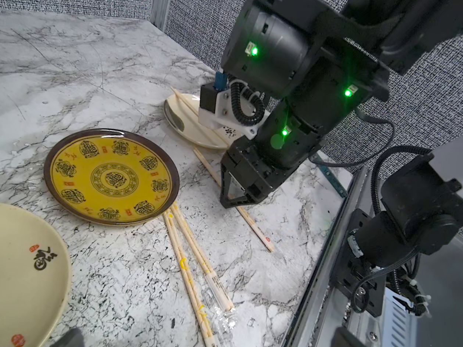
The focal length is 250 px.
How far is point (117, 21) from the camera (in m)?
0.62
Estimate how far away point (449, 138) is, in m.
0.50
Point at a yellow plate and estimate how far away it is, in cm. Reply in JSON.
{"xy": [112, 178], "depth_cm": 29.6}
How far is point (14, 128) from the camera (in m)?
0.29
